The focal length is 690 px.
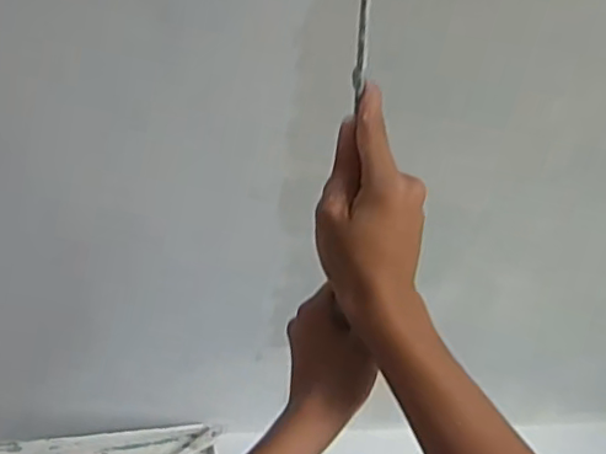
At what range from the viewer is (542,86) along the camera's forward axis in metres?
0.735

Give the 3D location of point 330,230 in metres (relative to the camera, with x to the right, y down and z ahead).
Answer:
(0.016, 0.004, 0.461)

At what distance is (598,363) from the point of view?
3.585ft

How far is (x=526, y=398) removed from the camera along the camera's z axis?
1.098 meters

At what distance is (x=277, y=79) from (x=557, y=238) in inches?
15.19

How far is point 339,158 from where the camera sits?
0.473m

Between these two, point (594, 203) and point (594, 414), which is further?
point (594, 414)

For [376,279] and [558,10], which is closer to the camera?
[376,279]

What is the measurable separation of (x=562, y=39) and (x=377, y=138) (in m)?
0.336

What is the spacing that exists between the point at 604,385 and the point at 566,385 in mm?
60

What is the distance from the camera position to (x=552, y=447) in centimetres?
113.9

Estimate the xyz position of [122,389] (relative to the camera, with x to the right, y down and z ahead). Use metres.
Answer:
(-0.245, 0.220, 0.901)

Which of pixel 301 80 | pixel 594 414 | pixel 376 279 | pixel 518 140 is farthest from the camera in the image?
pixel 594 414

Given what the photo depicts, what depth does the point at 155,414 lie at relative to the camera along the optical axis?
0.935m

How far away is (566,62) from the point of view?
72.4cm

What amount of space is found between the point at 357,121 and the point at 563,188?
16.83 inches

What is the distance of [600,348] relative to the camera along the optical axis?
3.538ft

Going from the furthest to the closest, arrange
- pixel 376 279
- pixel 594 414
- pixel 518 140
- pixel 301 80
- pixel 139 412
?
1. pixel 594 414
2. pixel 139 412
3. pixel 518 140
4. pixel 301 80
5. pixel 376 279

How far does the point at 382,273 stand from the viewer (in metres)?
0.459

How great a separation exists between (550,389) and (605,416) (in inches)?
4.72

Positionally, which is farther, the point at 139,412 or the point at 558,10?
the point at 139,412

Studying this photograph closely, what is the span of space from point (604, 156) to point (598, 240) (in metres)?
0.106

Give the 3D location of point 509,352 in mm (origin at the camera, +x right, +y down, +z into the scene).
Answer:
(274, 174, 983)
